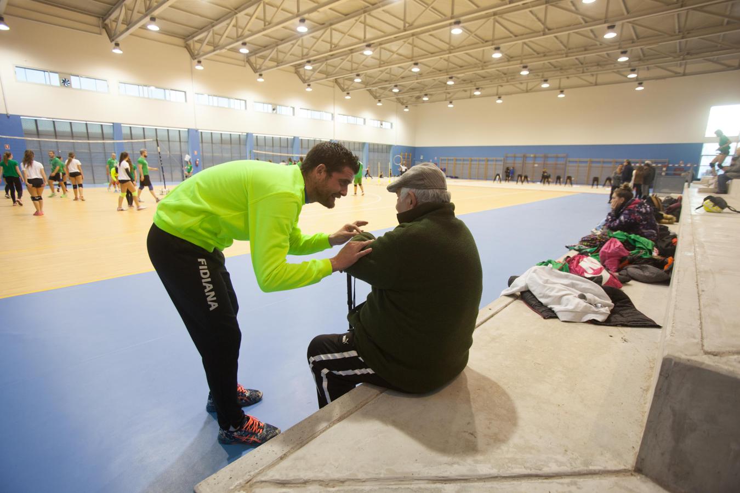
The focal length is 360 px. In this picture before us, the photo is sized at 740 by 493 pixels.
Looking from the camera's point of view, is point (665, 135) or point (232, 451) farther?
point (665, 135)

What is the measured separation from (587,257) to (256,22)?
22048 mm

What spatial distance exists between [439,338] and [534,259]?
16.9ft

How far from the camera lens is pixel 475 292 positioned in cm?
179

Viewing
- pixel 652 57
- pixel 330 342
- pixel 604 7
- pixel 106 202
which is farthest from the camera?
pixel 652 57

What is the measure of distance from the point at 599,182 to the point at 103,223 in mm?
34957

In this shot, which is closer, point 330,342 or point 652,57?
point 330,342

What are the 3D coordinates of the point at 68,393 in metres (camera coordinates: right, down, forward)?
(-2.18, 1.06, 2.57)

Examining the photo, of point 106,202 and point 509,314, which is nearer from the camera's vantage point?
point 509,314

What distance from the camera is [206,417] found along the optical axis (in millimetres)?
2404

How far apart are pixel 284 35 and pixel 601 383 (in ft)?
83.9

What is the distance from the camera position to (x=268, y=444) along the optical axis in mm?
1575

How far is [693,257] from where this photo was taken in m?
2.64

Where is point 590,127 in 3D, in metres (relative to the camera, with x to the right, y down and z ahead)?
(18.78, -10.15, 30.33)

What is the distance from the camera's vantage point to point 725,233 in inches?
148

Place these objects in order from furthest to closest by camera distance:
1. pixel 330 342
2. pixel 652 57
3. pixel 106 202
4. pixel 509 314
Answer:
pixel 652 57, pixel 106 202, pixel 509 314, pixel 330 342

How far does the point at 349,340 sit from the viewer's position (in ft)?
6.61

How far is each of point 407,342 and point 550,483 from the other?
764mm

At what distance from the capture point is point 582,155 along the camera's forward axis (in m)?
31.0

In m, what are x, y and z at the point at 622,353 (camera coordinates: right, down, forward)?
(1.80, 0.76, 2.53)

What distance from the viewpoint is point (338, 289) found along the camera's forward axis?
15.6 feet

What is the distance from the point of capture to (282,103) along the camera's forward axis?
28.0 m

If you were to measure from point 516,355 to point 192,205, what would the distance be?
7.40 feet
